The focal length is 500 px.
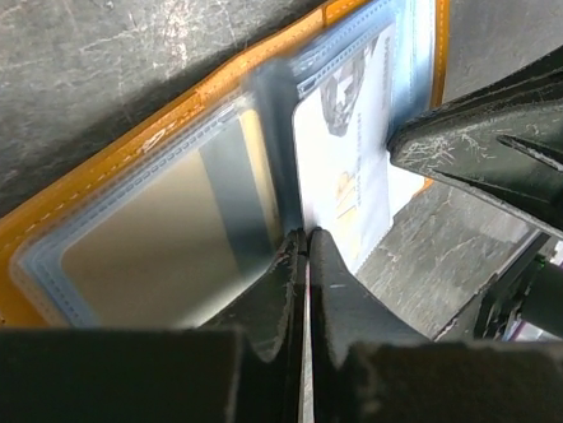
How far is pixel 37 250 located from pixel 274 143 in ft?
0.200

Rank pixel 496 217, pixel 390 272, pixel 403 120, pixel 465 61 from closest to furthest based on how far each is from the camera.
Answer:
1. pixel 403 120
2. pixel 465 61
3. pixel 390 272
4. pixel 496 217

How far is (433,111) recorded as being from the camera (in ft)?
0.547

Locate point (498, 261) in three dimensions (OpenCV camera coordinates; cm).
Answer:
(18.0, 4.2, 40.5)

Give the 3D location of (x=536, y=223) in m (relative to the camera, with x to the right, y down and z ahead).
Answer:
(0.094, 0.005, 0.177)

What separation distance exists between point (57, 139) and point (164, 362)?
74 millimetres

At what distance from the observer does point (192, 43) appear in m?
0.108

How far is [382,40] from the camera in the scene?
0.460 feet

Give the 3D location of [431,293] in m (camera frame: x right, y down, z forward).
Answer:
(0.090, 0.049, 0.298)

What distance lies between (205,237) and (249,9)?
2.19 inches

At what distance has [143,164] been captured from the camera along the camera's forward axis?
10.5 centimetres

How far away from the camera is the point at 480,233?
0.334 m

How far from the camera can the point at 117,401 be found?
0.032m

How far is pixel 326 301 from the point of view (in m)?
0.093

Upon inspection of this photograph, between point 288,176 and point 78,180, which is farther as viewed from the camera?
point 288,176

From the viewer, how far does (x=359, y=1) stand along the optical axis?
13.5cm

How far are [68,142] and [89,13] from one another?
24mm

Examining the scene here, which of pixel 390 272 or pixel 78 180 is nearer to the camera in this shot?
pixel 78 180

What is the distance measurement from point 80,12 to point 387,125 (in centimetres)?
10.4

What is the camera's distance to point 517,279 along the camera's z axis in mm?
440

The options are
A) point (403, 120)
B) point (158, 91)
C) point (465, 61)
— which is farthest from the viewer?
point (465, 61)

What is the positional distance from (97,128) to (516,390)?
0.296ft

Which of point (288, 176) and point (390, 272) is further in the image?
point (390, 272)
